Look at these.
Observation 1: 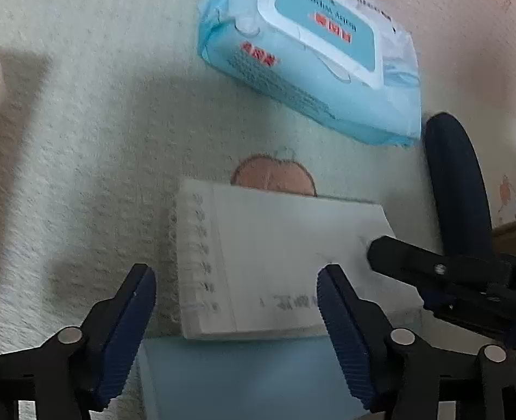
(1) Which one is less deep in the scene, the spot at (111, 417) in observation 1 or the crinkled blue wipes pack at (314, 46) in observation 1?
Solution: the spot at (111, 417) in observation 1
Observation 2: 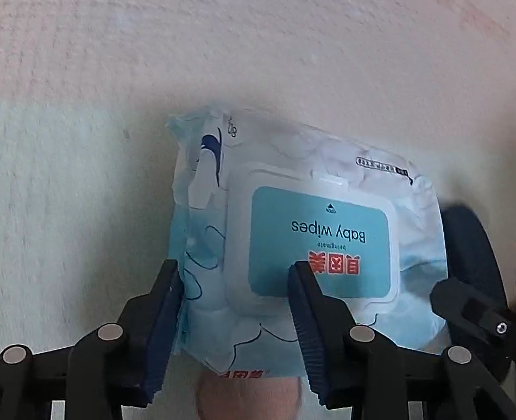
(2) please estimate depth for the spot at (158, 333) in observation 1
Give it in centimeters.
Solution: about 12.2 centimetres
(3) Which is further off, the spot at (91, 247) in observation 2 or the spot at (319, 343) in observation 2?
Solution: the spot at (91, 247) in observation 2
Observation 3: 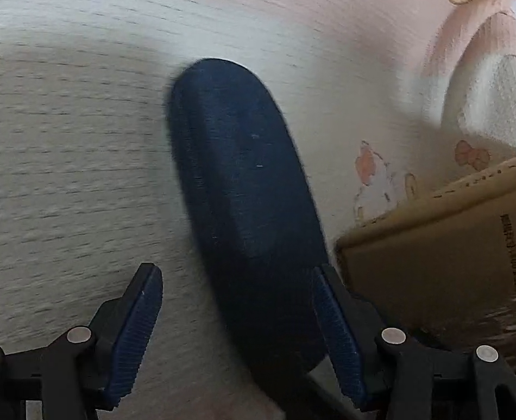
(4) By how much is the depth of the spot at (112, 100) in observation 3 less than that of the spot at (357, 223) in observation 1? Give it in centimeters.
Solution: 4.2 centimetres
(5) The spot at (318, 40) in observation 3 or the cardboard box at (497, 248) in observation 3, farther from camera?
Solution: the spot at (318, 40) in observation 3
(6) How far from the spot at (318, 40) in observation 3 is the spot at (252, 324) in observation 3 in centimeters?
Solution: about 24.4 centimetres
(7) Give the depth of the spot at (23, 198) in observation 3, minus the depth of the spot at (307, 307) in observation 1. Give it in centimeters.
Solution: -4.0 centimetres
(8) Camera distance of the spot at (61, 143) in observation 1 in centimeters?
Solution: about 11.7 centimetres
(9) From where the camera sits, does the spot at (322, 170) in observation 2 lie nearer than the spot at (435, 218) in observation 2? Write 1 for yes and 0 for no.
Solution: 1
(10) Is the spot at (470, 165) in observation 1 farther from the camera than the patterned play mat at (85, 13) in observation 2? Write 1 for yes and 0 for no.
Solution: 1
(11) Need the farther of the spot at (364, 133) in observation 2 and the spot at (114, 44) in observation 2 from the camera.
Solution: the spot at (364, 133) in observation 2
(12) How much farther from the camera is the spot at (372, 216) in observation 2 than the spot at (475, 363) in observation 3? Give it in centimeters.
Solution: 8.3 centimetres
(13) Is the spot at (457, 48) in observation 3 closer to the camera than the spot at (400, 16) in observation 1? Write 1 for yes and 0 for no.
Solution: 0
